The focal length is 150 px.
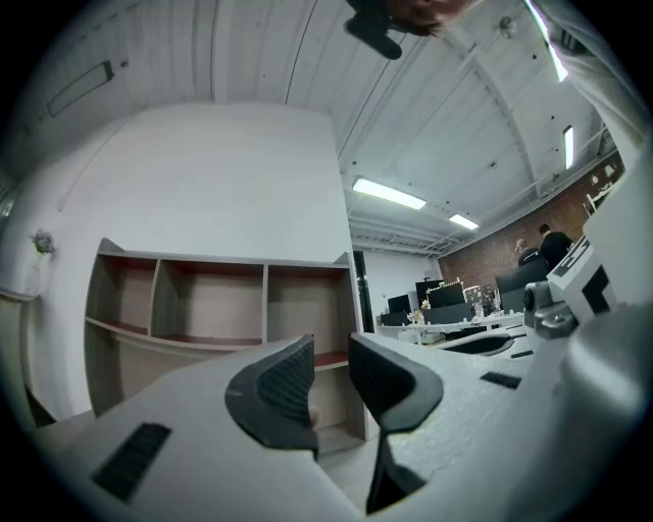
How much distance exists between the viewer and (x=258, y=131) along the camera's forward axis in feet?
2.603

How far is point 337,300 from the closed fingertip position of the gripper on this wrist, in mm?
463

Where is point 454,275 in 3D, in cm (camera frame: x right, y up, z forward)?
(410.7, -50.5, 414.5)

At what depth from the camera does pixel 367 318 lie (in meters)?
3.126

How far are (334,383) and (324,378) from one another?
4.1cm

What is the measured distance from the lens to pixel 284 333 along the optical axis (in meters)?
0.473

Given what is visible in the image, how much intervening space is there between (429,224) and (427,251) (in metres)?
1.313

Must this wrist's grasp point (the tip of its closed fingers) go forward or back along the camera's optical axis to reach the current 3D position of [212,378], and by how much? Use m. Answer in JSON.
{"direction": "back", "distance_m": 0.062}

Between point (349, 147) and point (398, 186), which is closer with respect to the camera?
point (349, 147)

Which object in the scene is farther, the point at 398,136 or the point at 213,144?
the point at 398,136

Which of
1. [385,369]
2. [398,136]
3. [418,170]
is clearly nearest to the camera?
[385,369]

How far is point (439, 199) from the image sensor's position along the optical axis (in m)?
2.587

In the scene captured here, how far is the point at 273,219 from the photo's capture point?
60.8cm

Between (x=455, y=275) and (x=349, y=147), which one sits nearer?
(x=349, y=147)

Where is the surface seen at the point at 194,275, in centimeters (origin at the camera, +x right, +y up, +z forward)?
(-45.5, -5.4, 43.1)

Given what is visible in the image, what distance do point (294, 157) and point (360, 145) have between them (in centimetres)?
127.8

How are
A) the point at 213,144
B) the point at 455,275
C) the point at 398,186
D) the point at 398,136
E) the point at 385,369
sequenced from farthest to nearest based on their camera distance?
the point at 455,275 > the point at 398,186 > the point at 398,136 > the point at 213,144 > the point at 385,369

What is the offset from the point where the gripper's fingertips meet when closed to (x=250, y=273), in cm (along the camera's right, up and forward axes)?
(-25.9, 0.9, 36.3)

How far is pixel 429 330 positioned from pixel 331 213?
8.470 feet

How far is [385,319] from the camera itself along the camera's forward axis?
3.162 meters

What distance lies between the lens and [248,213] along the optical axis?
0.579 meters

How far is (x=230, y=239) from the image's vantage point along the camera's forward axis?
519mm

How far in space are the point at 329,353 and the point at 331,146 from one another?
4.066 feet

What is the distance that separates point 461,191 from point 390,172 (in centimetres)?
172.6

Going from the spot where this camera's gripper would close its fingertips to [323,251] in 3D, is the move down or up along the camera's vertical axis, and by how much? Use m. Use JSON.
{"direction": "up", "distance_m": 0.090}

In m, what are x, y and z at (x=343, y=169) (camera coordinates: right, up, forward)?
(0.219, 1.242, 1.928)

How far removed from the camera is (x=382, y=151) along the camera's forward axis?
167.4 centimetres
